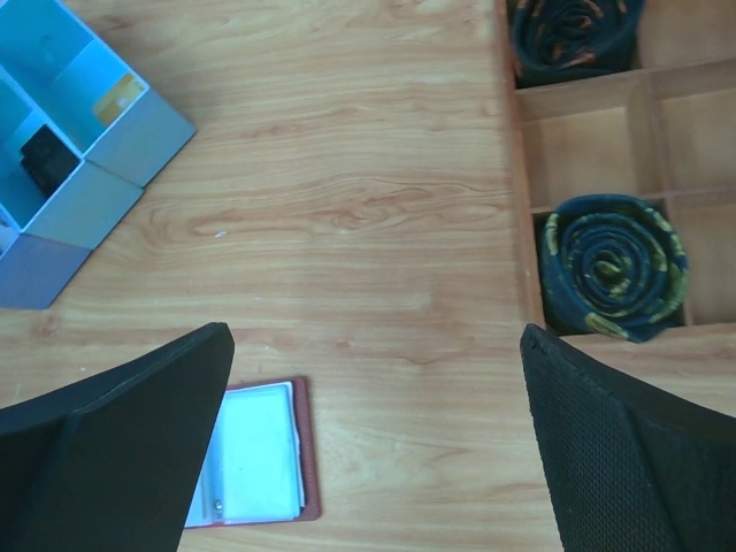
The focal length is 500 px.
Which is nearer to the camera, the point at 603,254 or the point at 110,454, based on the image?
the point at 110,454

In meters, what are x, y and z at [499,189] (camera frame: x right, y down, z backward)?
(0.100, -0.066, -0.369)

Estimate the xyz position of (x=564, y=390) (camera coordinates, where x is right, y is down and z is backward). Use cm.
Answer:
(4.4, 2.6, -10.9)

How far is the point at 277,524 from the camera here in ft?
1.219

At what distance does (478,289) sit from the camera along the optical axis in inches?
14.22

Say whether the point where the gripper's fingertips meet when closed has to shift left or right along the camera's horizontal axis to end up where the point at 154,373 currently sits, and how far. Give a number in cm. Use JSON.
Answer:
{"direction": "left", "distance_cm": 4.6}

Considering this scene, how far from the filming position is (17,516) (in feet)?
0.225

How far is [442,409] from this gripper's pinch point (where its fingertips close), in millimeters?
225

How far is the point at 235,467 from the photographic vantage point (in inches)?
14.70

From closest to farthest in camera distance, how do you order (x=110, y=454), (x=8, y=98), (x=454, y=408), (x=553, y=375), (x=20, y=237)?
(x=110, y=454) → (x=553, y=375) → (x=454, y=408) → (x=20, y=237) → (x=8, y=98)

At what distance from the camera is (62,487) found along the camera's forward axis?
0.254 ft

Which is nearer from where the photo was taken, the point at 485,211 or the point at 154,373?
the point at 154,373

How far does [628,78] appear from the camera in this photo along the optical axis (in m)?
0.311

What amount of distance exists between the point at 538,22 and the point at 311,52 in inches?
7.90

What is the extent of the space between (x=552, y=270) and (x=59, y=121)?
1.328 feet

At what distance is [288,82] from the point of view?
16.90 inches

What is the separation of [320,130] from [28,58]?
0.282 m

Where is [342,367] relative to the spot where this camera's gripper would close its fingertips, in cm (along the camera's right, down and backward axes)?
(-2.0, 5.1, -22.8)

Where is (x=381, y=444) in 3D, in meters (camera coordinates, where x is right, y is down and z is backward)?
(0.010, 0.123, -0.361)

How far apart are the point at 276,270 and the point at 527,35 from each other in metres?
0.250

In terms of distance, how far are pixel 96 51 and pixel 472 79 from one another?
1.181ft

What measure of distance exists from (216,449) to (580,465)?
0.334 metres

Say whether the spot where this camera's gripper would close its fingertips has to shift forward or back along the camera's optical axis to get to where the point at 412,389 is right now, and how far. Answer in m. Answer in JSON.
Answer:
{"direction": "forward", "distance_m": 0.213}

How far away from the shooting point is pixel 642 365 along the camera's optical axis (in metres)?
0.325

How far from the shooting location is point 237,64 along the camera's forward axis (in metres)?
0.445

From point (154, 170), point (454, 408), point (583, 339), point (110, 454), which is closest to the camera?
point (110, 454)

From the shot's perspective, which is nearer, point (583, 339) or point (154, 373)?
point (154, 373)
